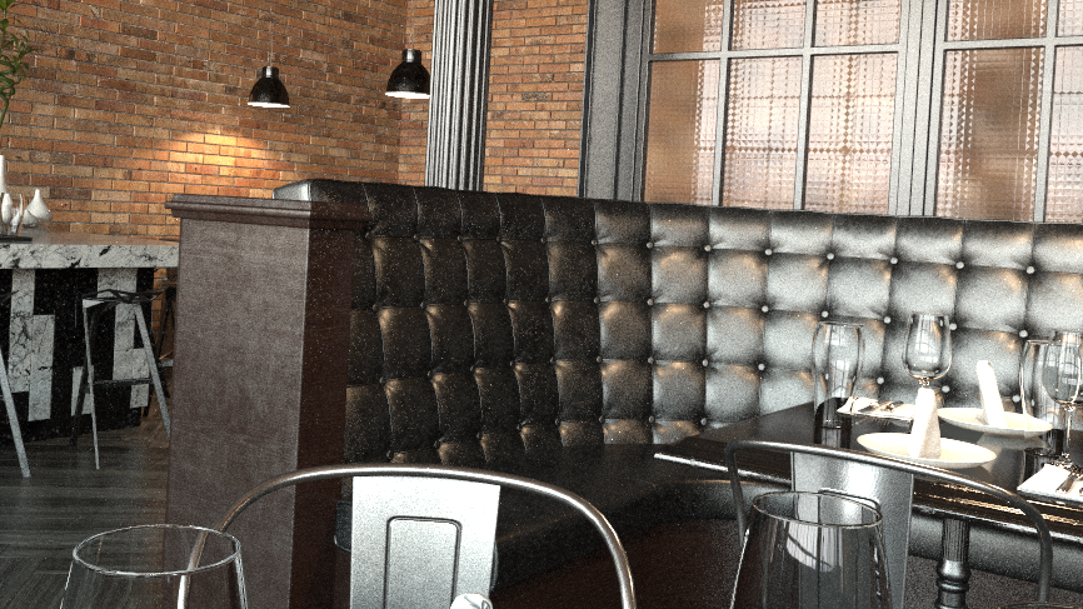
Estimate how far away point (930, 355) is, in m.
2.141
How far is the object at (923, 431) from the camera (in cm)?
198.4
